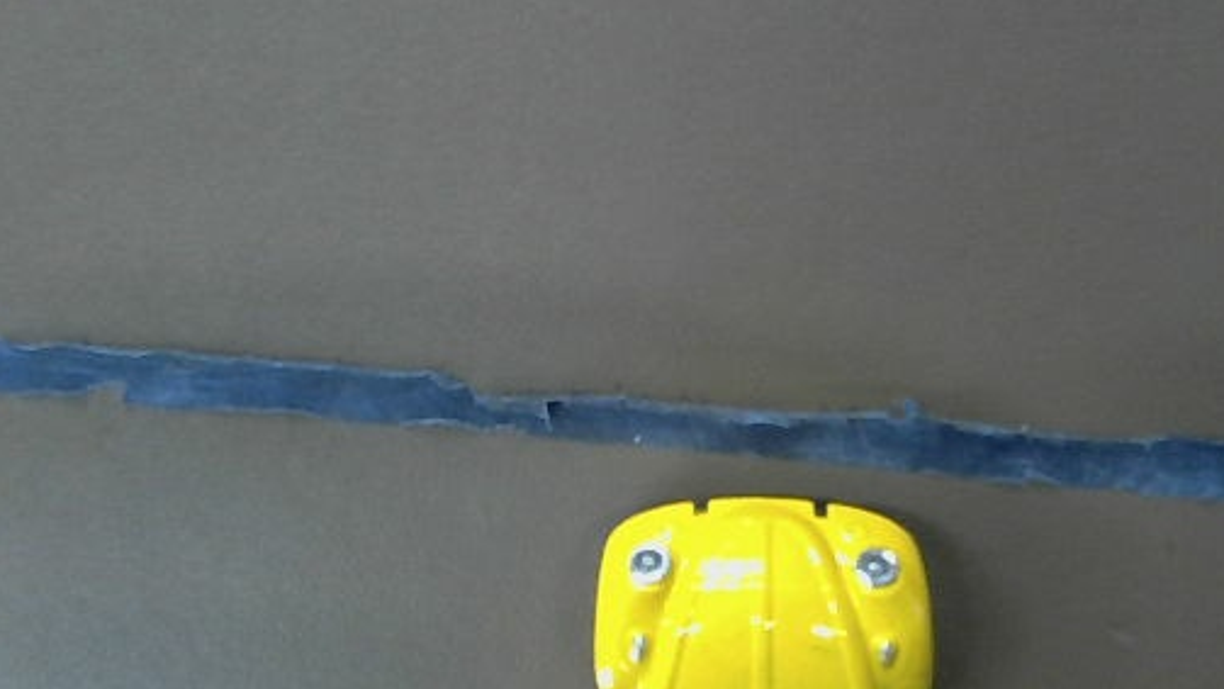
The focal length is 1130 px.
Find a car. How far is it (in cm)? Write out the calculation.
Pixel: (760, 619)
Endpoints: (594, 652), (933, 652)
Apparent size = 933 − 594 = 339 px
Actual size ≈ 4.7 cm
Depth = focal length × actual size / apparent size = 1130 × 4.7 / 339 = 15.7 cm
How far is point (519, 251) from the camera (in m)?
0.169
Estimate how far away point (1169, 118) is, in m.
0.158
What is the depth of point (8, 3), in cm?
16.6
